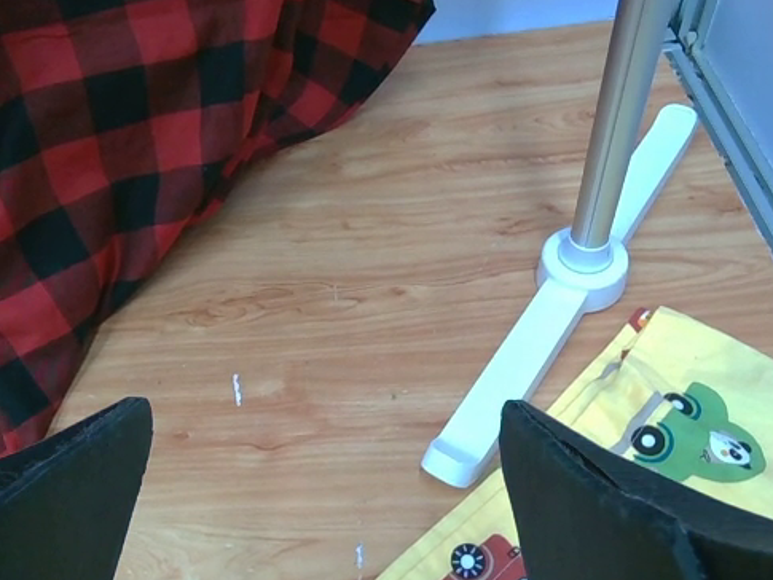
Q: Where should a robot be, right or left of the yellow cloth located at (745,431), to pull it away from the side edge of the picture it's nearest?
A: left
Q: Sliding the red cloth located at (54,112) straight sideways out of the frame, which way is the longer trip, right or left?
A: right
